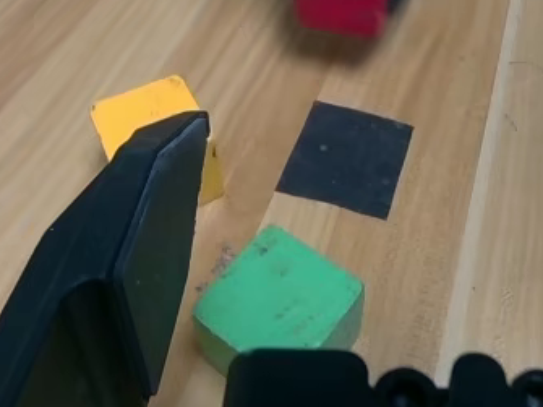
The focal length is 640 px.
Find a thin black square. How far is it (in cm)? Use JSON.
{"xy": [347, 158], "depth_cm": 28.6}
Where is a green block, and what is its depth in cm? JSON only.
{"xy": [282, 295], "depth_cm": 19.9}
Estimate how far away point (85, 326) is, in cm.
7.6
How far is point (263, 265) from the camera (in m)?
0.206
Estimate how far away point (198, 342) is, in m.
0.217
